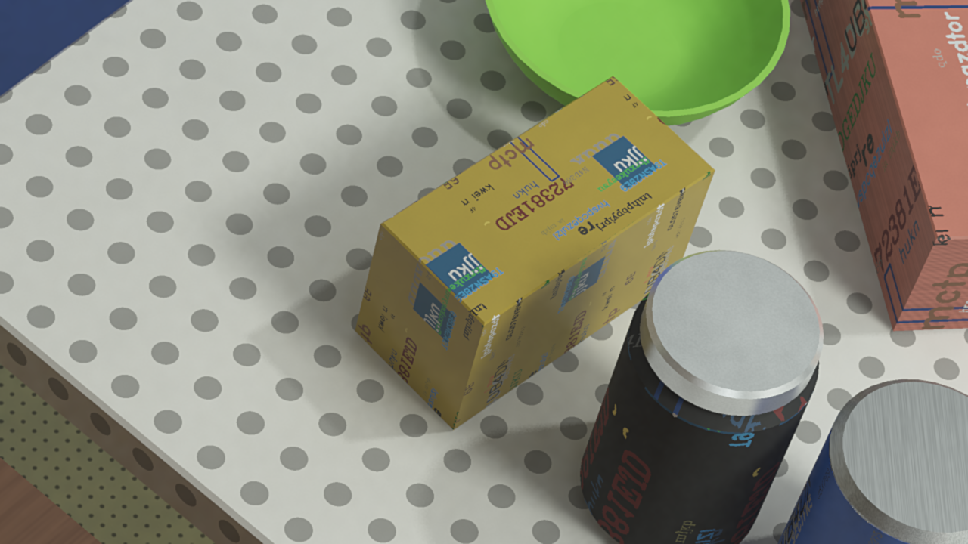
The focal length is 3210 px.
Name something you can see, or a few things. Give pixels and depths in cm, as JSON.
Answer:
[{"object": "jar", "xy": [702, 402], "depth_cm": 117.8}]

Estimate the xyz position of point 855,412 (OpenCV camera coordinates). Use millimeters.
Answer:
(138, 52, 1189)

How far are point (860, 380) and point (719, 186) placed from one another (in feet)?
0.363

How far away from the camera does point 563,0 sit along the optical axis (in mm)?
1427

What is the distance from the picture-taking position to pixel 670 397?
46.72 inches

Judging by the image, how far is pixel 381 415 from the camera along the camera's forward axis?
1.286 metres

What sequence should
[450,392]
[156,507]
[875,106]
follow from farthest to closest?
[156,507]
[875,106]
[450,392]

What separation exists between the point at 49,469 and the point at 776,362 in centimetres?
97.1

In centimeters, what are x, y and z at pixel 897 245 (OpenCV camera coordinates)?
(17.3, -1.1, 134.5)

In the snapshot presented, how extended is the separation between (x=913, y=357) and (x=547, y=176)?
0.187 meters

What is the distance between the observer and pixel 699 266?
1203 mm

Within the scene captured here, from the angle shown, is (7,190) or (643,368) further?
(7,190)

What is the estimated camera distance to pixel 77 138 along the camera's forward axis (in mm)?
1342

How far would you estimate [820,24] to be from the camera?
1.430 m

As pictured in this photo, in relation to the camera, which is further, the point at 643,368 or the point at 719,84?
the point at 719,84

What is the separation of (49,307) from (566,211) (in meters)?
0.212

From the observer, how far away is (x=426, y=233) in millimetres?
1249

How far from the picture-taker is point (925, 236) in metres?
1.314
